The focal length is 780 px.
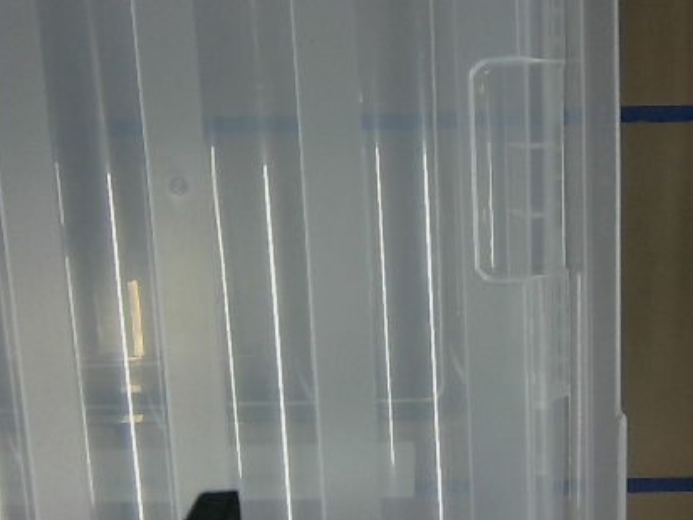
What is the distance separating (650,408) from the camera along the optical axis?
492 mm

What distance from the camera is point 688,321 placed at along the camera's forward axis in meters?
0.478

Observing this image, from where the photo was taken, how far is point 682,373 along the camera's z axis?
0.485 metres

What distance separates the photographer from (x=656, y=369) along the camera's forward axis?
1.596 feet

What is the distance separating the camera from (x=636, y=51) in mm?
450

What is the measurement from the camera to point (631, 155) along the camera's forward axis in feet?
1.516

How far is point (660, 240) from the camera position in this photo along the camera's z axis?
471mm

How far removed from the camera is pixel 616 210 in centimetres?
29.6
